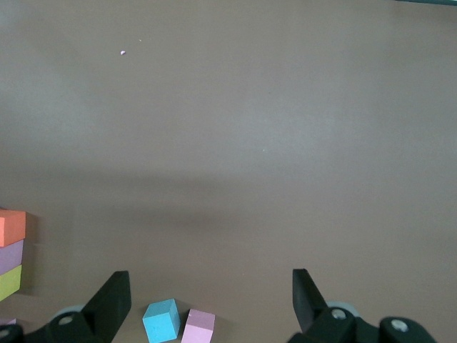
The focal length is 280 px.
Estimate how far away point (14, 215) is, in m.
0.595
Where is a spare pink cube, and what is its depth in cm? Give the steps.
Position in the image: (200, 326)
Opposite edges: (185, 325), (212, 332)
Size in the image = √((212 − 185)² + (332 − 325)²) = 28 px
True size ≈ 6.1 cm
Depth = focal length × true size ÷ size in the image = 280 × 6.1 ÷ 28 = 61.0 cm
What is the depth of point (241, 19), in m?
0.582
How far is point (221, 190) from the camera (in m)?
0.610
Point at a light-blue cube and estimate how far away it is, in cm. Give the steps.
Position in the image: (161, 319)
Opposite edges: (144, 326), (179, 317)
Size in the image = √((179 − 144)² + (326 − 317)²) = 36 px
True size ≈ 7.4 cm
Depth = focal length × true size ÷ size in the image = 280 × 7.4 ÷ 36 = 57.6 cm
